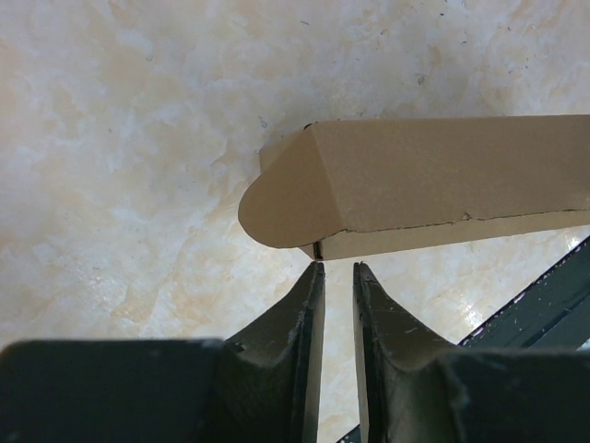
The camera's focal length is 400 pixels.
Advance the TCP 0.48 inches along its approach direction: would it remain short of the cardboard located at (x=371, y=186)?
yes

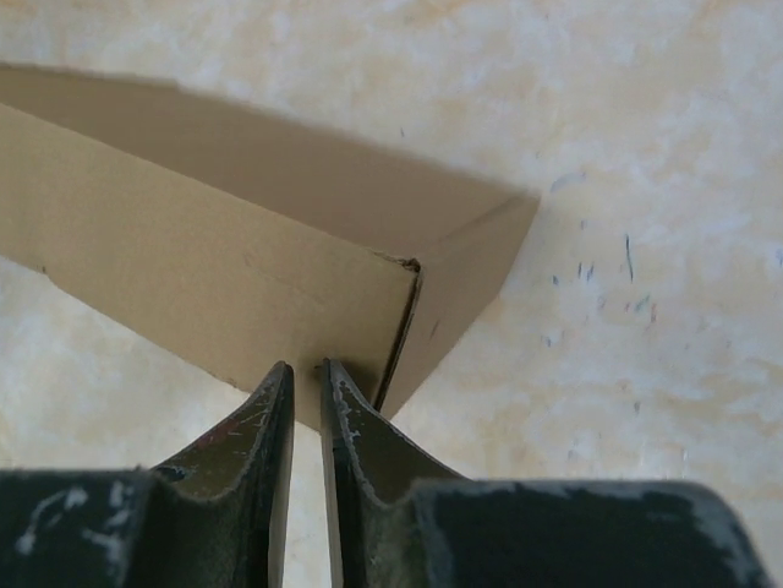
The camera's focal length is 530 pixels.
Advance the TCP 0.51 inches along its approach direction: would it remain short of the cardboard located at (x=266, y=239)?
yes

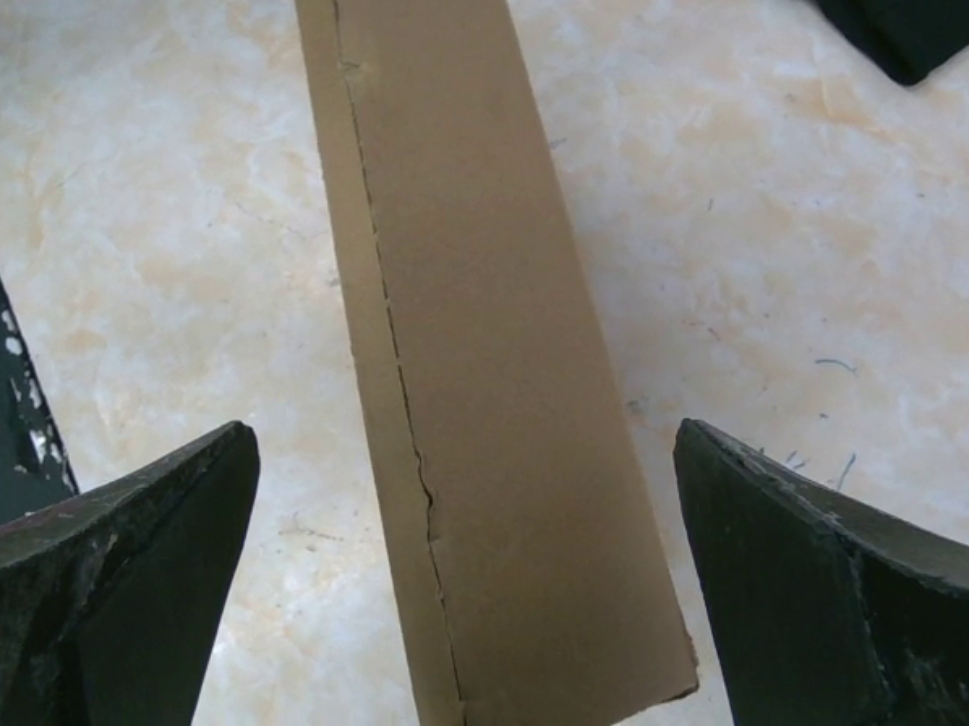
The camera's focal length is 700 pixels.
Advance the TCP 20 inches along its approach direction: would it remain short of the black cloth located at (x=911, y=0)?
no

